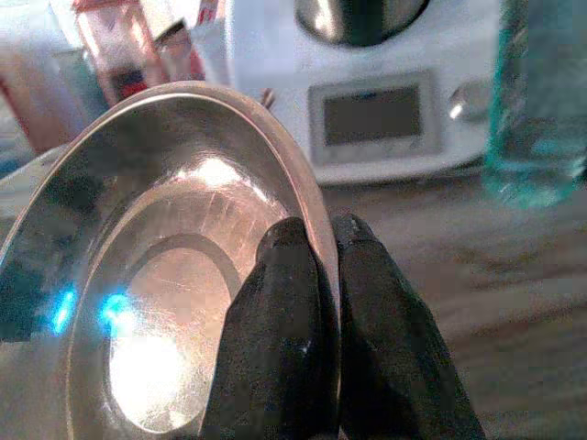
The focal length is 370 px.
Q1. Is point x=254, y=117 located more distant from the camera compared to the steel bowl at x=156, y=302? (Y/N)
A1. N.

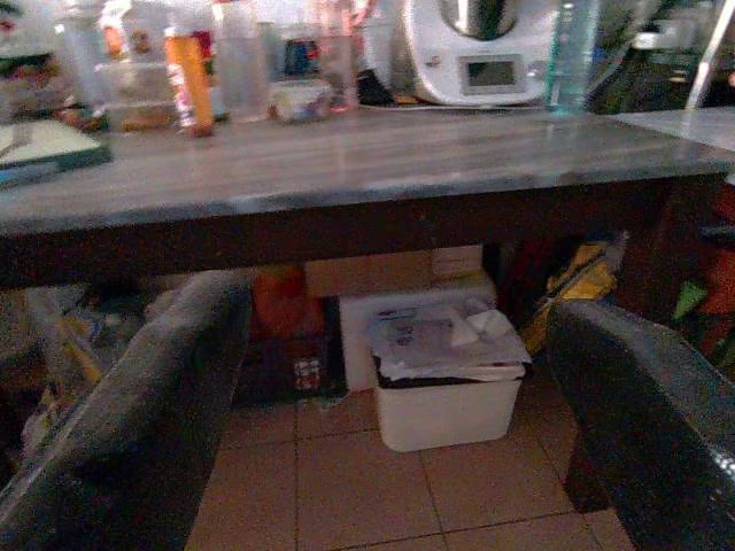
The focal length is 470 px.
Q2. Is point x=569, y=355 located more distant from the camera compared to the bin at x=445, y=401? (Y/N)
A2. N.

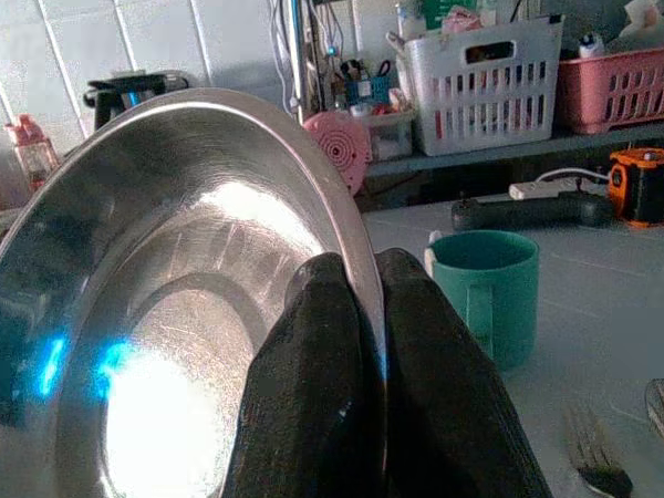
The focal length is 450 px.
Q3. Is point x=563, y=417 located more distant from the camera compared to the fork at x=597, y=464? (Y/N)
A3. Y.

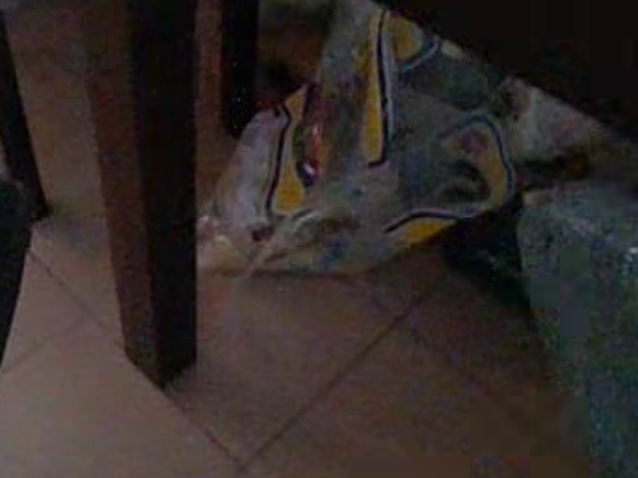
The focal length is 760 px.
Q4. Is point x=531, y=279 located more distant from the camera compared to point x=425, y=103? (Y/N)
A4. N.

